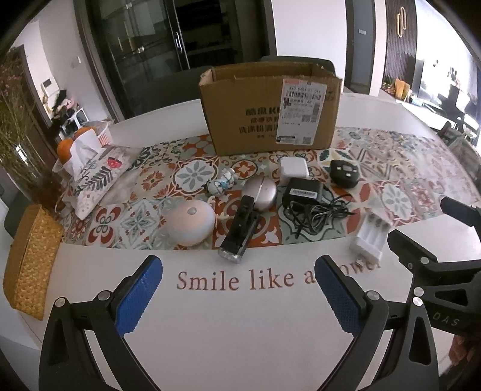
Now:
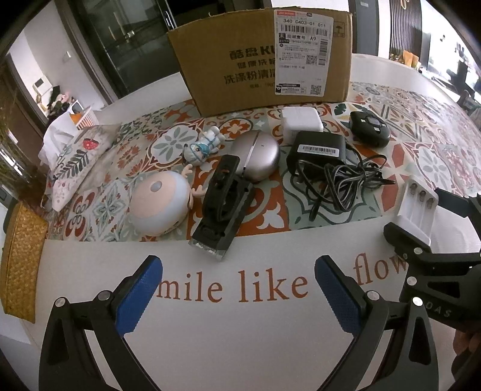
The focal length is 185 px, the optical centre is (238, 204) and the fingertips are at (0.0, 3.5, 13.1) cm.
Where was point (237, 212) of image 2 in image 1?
[250, 232]
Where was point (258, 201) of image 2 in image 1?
[262, 225]
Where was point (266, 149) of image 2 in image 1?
[269, 190]
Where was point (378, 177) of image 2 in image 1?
[344, 210]
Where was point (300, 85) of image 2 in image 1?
[295, 137]
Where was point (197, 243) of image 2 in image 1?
[224, 251]
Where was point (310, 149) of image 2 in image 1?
[298, 192]
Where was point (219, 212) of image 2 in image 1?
[242, 232]
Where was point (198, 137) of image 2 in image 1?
[216, 174]
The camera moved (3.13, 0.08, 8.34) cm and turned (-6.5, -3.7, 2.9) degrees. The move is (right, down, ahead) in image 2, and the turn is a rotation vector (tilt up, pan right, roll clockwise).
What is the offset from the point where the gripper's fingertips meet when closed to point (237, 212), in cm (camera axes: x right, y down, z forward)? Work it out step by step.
Match in image 1: (250, 232)
Lens distortion: small
Corrected for the turn = (250, 232) rotated by (6.5, 3.7, -2.9) degrees = (263, 210)
Shift in x = 263 - 237 = 26 px
Pixels from centre = 263 - 238 = 25 px
Depth = (focal length · move right - pixels from centre · move ahead) / shift = (185 · 3.13 - 25 · 8.34) / 26 = (579.05 - 208.5) / 26 = 370.55 / 26 = 14.3 cm
Right of the camera = (x - centre x) · depth / focal length = (237 - 238) · 14.3 / 185 = -0.1 cm
Down from the camera = (y - centre y) · depth / focal length = (212 - 204) · 14.3 / 185 = 0.6 cm
From the fingertips = (right, down, depth) - fingertips = (-0.1, 0.6, 14.3) - (0.0, 3.5, 13.1) = (-0.1, -2.9, 1.2) cm
Is that point where the fingertips would close? no
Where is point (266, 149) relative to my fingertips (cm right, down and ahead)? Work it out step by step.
Match in image 1: (269, 190)
Lens distortion: too large to triangulate
Depth ≈ 16.5 cm
Right of the camera ≈ 2.6 cm
Down from the camera ≈ -5.2 cm
From the fingertips = (right, down, depth) - fingertips = (2.6, -5.2, 16.5) - (0.0, 3.5, 13.1) = (2.6, -8.7, 3.4) cm
Is that point where the fingertips would close? no
